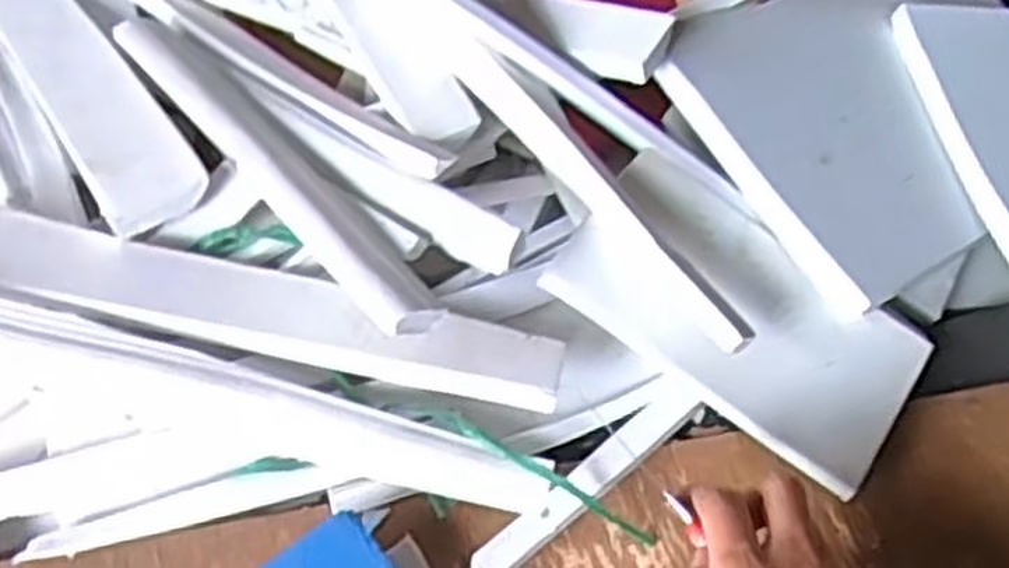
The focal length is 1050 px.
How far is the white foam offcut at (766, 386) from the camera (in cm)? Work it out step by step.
Edges: (589, 218), (892, 429)
Actual size ≈ 16.9 cm
Apparent size = √((892 − 589)² + (429 − 218)²) = 369 px
Distance = focal length × actual size ÷ apparent size = 1050 × 16.9 ÷ 369 = 48.1 cm
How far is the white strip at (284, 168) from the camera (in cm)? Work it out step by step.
Edges: (141, 19), (425, 328)
Actual size ≈ 20.0 cm
Apparent size = √((425 − 141)² + (328 − 19)²) = 420 px
Distance = focal length × actual size ÷ apparent size = 1050 × 20.0 ÷ 420 = 50.0 cm
